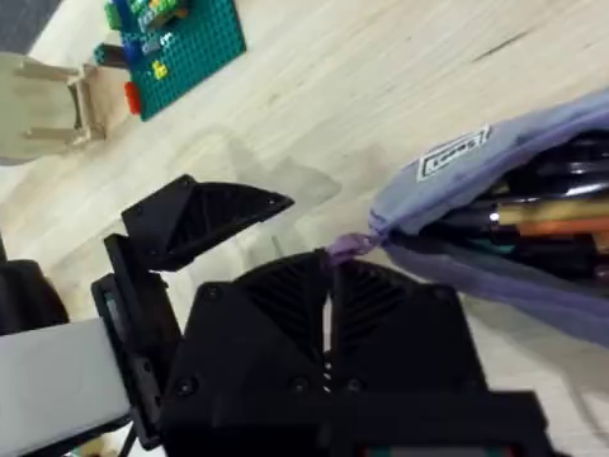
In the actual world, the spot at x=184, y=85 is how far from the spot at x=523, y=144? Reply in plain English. In the real scene, the spot at x=184, y=85 and the spot at x=523, y=144 are separated by 33.0cm, point to point.
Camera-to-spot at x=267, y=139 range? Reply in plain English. Relative to the camera, the spot at x=267, y=139 sits at a depth of 37.7cm.
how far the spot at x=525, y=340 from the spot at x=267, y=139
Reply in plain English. distance from the spot at x=525, y=340 to the spot at x=267, y=139 is roughly 23.8cm
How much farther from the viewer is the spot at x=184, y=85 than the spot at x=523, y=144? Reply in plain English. Measured from the camera, the spot at x=184, y=85 sits behind the spot at x=523, y=144 by 24.6cm.
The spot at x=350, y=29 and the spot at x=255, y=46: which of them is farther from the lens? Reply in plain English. For the spot at x=350, y=29 versus the spot at x=255, y=46, the deeper object is the spot at x=255, y=46.
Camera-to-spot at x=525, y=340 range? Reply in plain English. The z-distance from the camera to the spot at x=525, y=340 is 26.9cm.
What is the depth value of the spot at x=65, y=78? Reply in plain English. The spot at x=65, y=78 lies at roughly 54.1cm from the camera.
